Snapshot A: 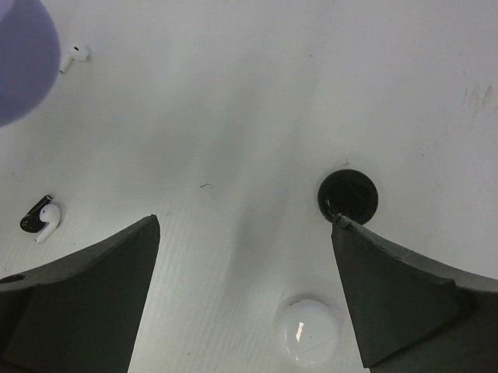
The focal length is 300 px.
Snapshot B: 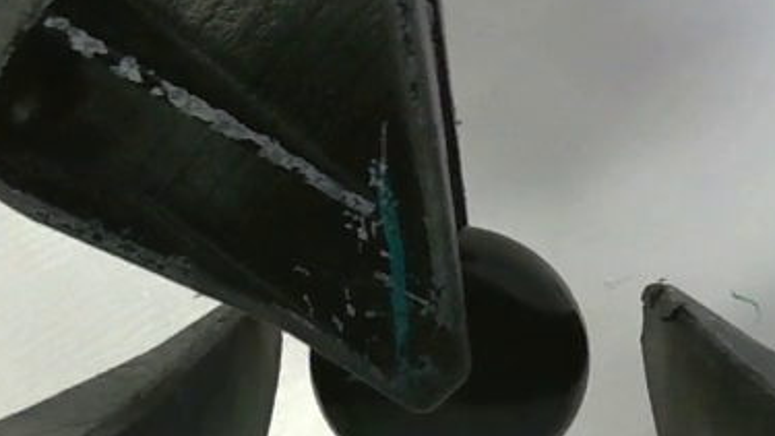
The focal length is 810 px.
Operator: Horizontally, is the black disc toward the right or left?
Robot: Right.
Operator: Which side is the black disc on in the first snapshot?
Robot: Right.
